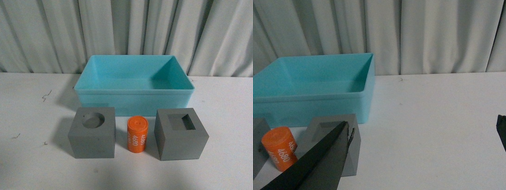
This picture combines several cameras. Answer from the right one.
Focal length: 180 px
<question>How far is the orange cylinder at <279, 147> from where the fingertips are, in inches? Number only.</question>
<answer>13.2</answer>
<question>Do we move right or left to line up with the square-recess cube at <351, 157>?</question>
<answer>left</answer>
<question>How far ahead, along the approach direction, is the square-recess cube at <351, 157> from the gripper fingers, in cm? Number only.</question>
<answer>13.9</answer>
